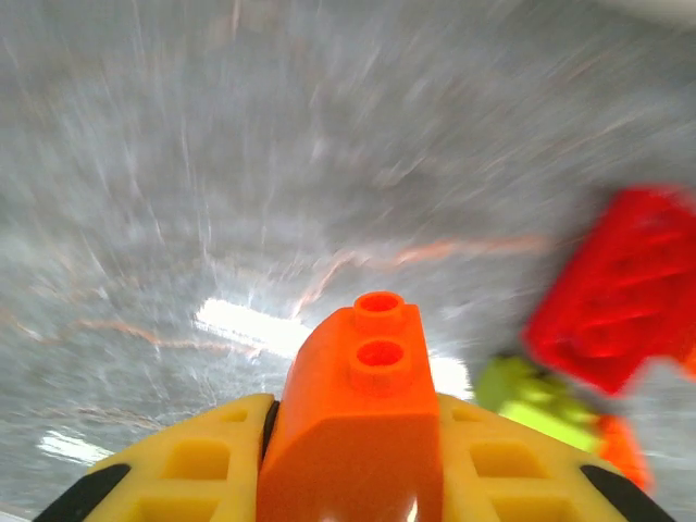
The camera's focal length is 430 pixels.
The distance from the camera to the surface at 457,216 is 15.4 cm.
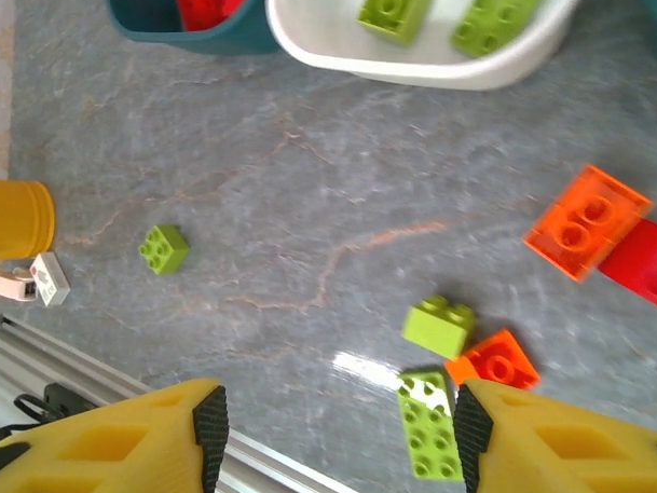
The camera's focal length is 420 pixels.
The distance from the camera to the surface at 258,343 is 33.4 cm.
